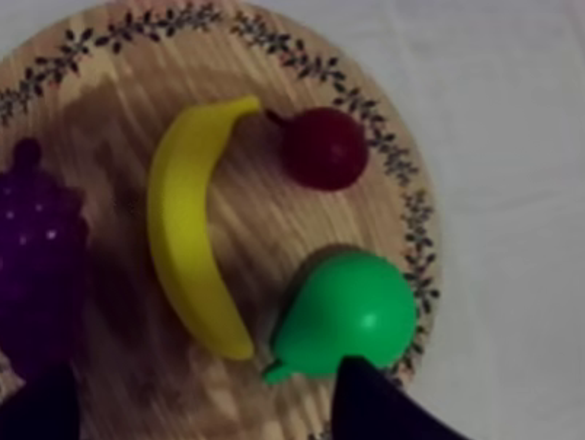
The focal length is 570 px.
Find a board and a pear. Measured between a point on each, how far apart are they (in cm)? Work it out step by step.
Board: pixel (118, 130), depth: about 30.6 cm
Pear: pixel (349, 313), depth: about 27.6 cm
Difference across the image: about 15.7 cm
Depth difference = 30.6 - 27.6 = 3.0 cm
Total distance = sqrt(difference across the image^2 + depth difference^2) = sqrt(15.7^2 + 3.0^2) = 16.0 cm
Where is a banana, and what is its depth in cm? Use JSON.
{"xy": [191, 219], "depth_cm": 28.0}
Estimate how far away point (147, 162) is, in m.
0.310
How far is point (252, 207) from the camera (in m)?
0.322
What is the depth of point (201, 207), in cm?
28.3
